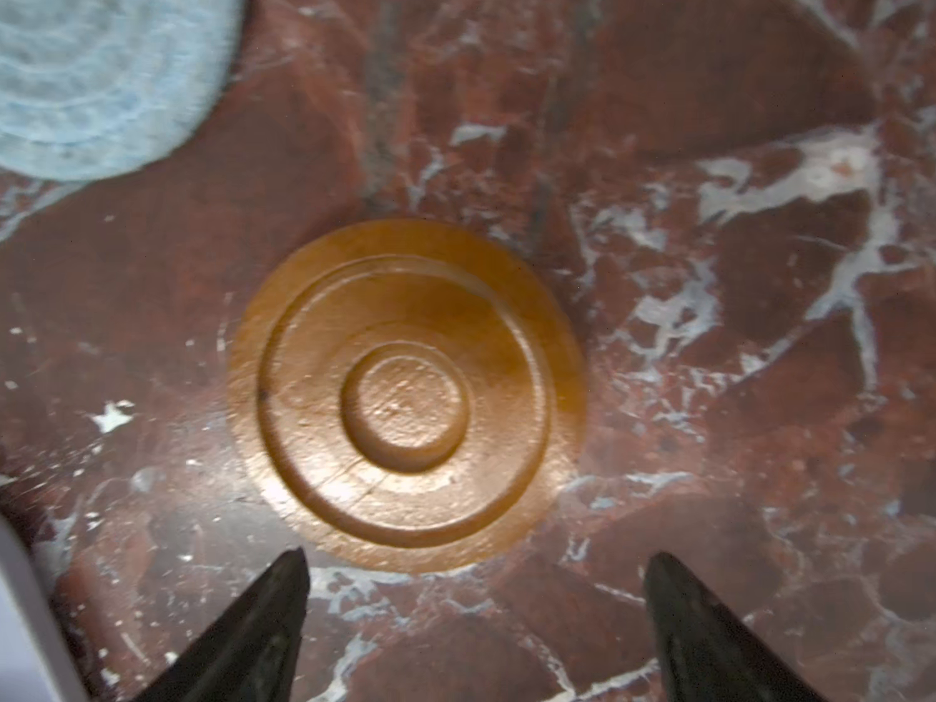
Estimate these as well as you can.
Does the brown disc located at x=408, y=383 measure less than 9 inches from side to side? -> yes
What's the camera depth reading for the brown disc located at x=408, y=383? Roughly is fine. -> Its depth is about 5 inches.
